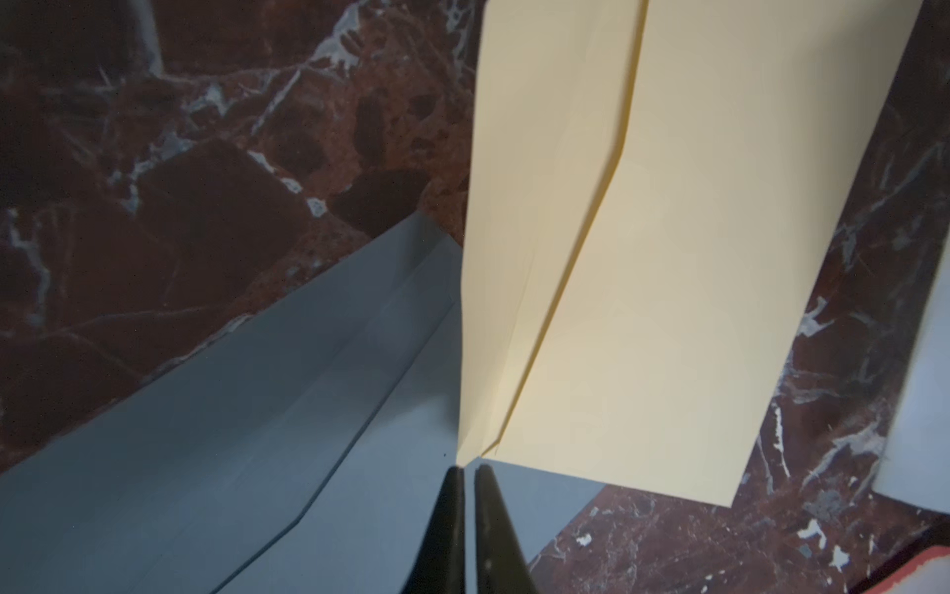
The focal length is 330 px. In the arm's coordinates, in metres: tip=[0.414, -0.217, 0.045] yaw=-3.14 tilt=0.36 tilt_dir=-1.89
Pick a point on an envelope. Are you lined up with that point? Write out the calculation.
Envelope: pixel (674, 124)
Where the gripper would land: (464, 430)
Gap right in the image ≈ 0.071 m
Gap up in the image ≈ 0.101 m
Image right, in the arm's axes = (cos(yaw), sin(yaw)) = (cos(-3.14), sin(-3.14)) = (-1.000, -0.002)
Image up, in the arm's axes = (-sin(yaw), cos(yaw)) = (0.002, -1.000)
Move = gap right · image right + gap up · image up = 0.071 · (-1.000, -0.002) + 0.101 · (0.002, -1.000) = (-0.071, -0.101) m
Goal = tip + move = (0.414, -0.217) + (-0.071, -0.101) = (0.343, -0.318) m
Length of the move = √((-0.071)² + (-0.101)²) = 0.123 m
Lined up (within 0.02 m)? 0.123 ≥ 0.02, so no
